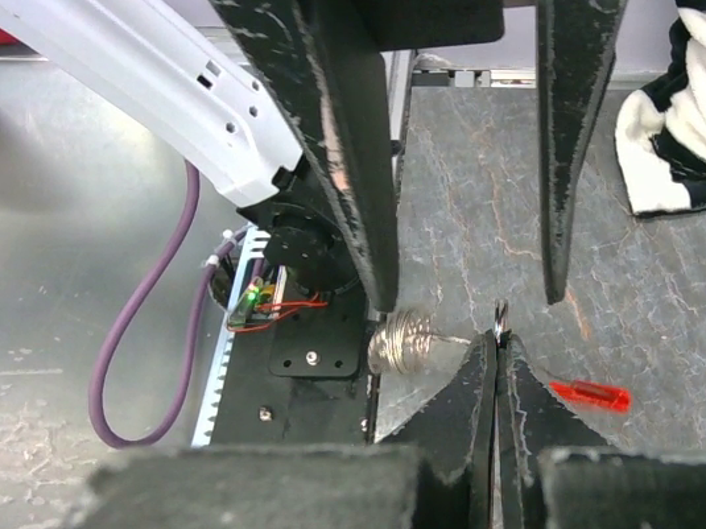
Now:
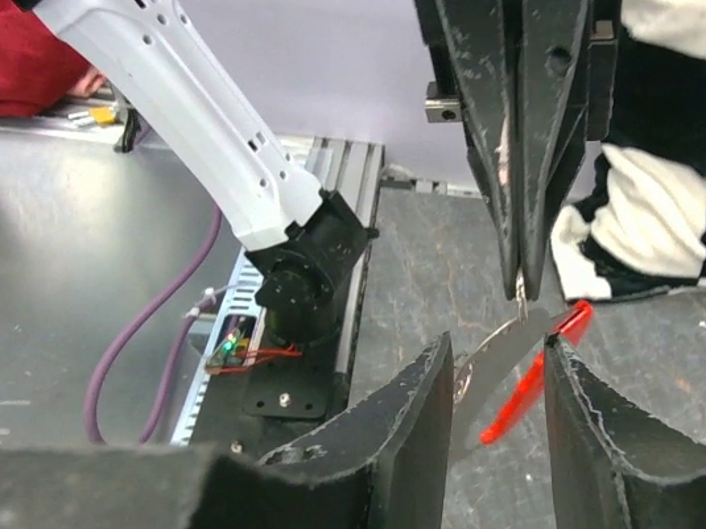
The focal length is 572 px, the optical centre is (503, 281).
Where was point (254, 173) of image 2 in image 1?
[215, 116]
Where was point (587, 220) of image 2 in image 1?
[661, 109]
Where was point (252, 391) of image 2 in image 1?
[278, 349]
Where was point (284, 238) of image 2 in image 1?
[273, 190]
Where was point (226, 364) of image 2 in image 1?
[248, 321]
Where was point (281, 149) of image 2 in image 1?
[245, 77]
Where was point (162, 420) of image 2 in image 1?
[192, 382]
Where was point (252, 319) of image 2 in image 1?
[276, 264]
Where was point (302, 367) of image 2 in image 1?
[331, 316]
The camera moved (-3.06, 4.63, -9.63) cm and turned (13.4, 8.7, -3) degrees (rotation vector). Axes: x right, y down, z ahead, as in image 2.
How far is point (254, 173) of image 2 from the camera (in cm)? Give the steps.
Match in image 1: (215, 116)
Lens distortion: small
With the camera's turn undone = (215, 116) rotated by (-13.4, -8.7, 3) degrees = (118, 228)
Shift in x = 118 - 254 = -136 px
Pixels from centre = 118 - 503 = -385 px
Depth = (focal length × move right - pixels from centre × move ahead) / shift = (572 × (-3.06) - (-385) × (-9.63)) / (-136) = (-1750.32 - 3707.55) / (-136) = -5457.87 / (-136) = 40.1 cm
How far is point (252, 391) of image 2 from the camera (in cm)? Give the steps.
Match in image 1: (278, 349)
Lens distortion: small
With the camera's turn undone = (278, 349) rotated by (-13.4, -8.7, 3) degrees = (145, 486)
Shift in x = 145 - 252 = -107 px
Pixels from centre = 145 - 503 = -358 px
Depth = (focal length × move right - pixels from centre × move ahead) / shift = (572 × (-3.06) - (-358) × (-9.63)) / (-107) = (-1750.32 - 3447.54) / (-107) = -5197.86 / (-107) = 48.6 cm
